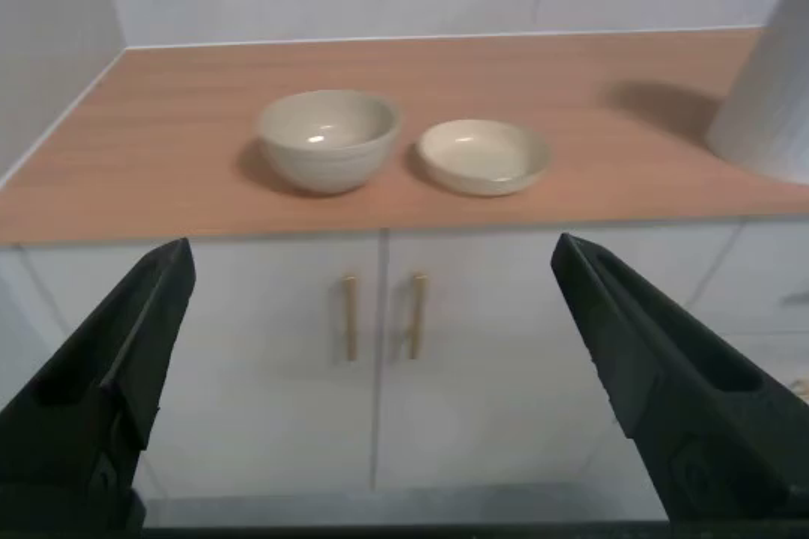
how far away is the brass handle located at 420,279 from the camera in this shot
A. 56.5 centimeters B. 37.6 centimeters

A

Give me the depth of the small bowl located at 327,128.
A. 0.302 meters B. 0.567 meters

B

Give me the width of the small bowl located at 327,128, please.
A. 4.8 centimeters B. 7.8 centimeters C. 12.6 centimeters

C

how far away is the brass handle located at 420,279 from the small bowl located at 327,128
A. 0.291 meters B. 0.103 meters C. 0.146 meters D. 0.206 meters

D

